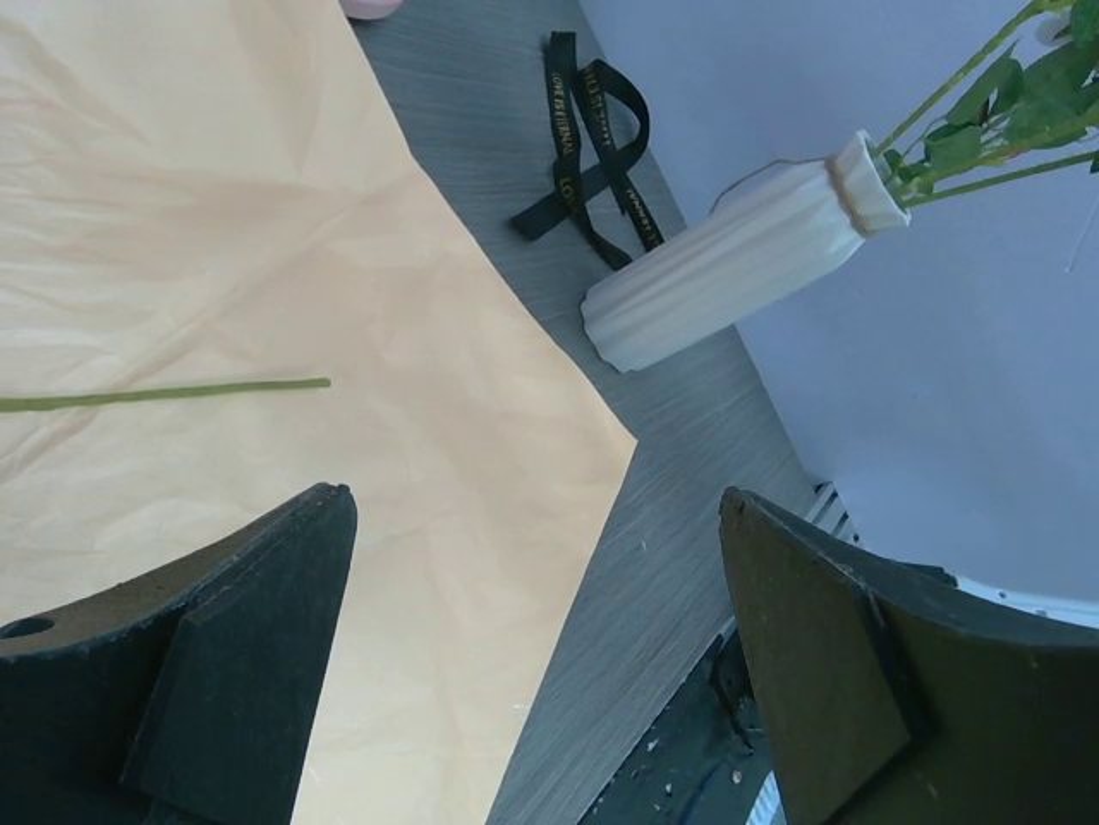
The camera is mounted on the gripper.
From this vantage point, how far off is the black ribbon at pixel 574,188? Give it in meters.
0.594 m

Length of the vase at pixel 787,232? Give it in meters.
0.235 m

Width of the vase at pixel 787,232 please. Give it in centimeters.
7.7 cm

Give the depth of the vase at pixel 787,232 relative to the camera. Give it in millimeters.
446 mm

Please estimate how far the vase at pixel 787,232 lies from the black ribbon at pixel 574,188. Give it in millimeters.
217 mm

